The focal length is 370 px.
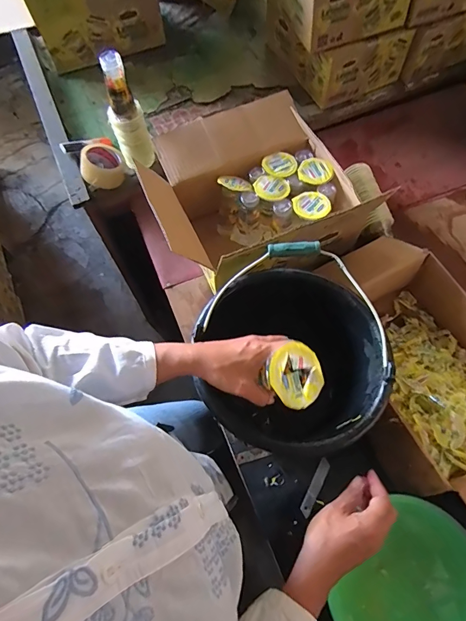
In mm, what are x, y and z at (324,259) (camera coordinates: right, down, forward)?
(194, -107, 789)

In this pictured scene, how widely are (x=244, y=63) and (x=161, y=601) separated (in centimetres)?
122.6

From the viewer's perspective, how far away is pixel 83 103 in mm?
1021

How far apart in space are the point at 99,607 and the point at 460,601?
1.924 feet

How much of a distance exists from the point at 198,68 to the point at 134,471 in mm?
1161

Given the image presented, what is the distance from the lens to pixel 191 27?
3.886 ft

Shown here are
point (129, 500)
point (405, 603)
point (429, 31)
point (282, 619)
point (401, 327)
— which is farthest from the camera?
point (429, 31)

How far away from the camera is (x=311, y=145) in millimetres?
816

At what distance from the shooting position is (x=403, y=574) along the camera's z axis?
0.581 m

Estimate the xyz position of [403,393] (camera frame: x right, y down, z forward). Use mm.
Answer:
(296, 144, 645)

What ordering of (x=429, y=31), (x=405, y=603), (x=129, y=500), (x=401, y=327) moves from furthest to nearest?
(x=429, y=31), (x=401, y=327), (x=405, y=603), (x=129, y=500)

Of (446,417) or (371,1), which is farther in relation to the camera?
(371,1)

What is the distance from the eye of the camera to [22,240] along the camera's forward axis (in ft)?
5.570

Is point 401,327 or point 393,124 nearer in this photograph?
point 401,327

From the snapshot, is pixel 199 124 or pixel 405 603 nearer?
pixel 405 603

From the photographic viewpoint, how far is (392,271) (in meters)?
0.684

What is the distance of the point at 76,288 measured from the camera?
5.278 ft

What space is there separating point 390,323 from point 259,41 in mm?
876

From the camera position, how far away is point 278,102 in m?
0.779

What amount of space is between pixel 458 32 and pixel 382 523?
1.132 metres

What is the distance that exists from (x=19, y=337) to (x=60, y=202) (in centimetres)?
158.3

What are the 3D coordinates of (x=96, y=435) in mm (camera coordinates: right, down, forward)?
(-96, 88, 262)

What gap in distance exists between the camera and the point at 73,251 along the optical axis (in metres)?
1.707
